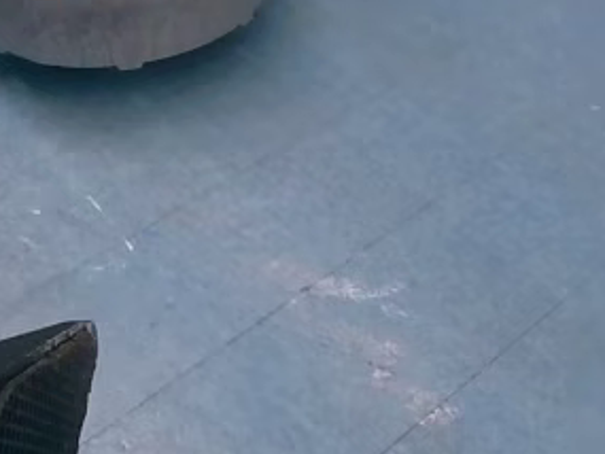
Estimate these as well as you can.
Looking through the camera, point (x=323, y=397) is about 168 millimeters away.
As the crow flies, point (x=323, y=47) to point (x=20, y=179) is 95 millimeters.
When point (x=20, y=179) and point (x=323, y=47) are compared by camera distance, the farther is point (x=323, y=47).
